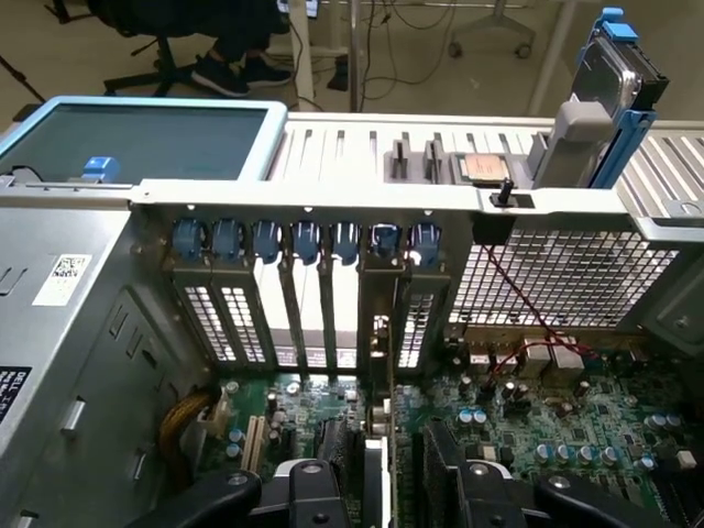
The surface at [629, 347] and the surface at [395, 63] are 2500 millimeters apart.
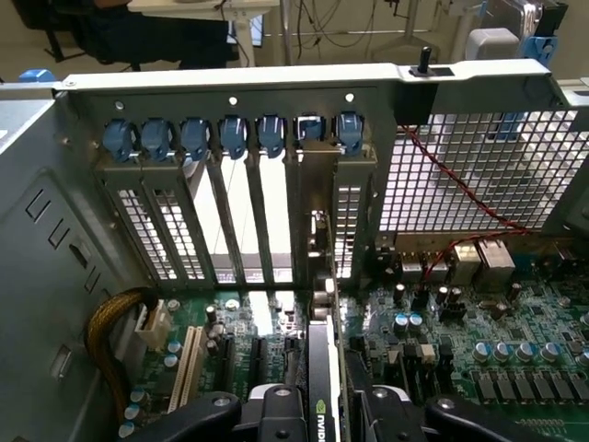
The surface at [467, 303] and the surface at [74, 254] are 243 millimeters apart.
